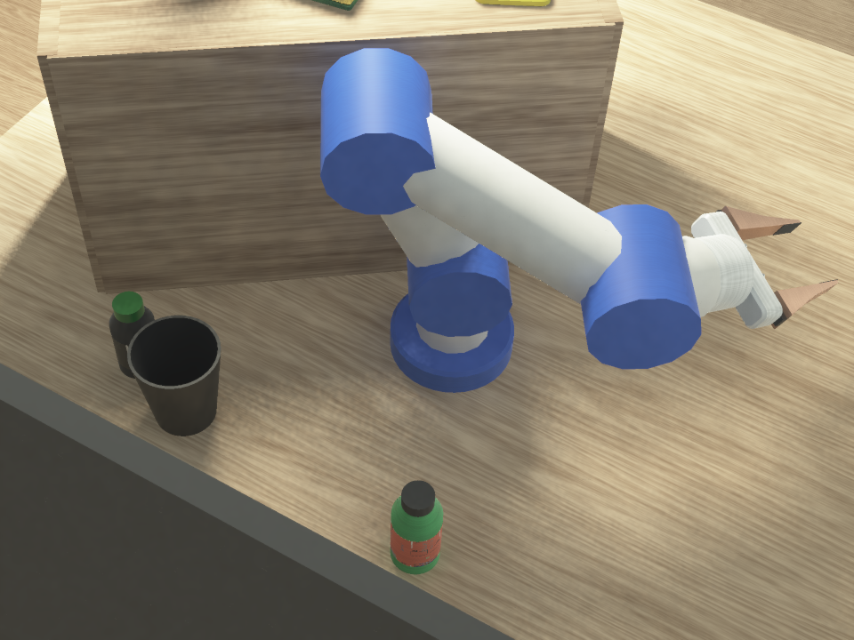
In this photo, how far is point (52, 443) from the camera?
2.456 feet

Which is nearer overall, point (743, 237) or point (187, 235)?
point (743, 237)

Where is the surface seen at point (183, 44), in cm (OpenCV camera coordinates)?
(-22.0, -24.9, 116.2)

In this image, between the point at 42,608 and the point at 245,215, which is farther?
the point at 245,215

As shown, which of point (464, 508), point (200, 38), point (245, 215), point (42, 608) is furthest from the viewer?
point (245, 215)

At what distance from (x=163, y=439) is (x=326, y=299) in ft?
0.794

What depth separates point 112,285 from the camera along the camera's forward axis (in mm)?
1391

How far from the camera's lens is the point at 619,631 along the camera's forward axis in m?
1.172

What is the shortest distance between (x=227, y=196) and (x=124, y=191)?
0.101 meters

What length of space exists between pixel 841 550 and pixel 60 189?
94.0cm

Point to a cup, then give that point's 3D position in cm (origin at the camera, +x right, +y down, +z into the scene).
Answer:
(178, 364), at (-25.1, 4.4, 129.8)

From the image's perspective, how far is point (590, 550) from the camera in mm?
1223

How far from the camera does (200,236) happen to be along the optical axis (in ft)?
4.423

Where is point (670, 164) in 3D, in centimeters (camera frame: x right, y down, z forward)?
(29.4, -18.9, 155.6)

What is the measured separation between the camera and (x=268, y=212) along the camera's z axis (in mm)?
1334

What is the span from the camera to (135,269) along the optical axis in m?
1.376

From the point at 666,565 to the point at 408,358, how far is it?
1.076ft

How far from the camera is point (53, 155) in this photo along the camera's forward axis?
153.0 centimetres
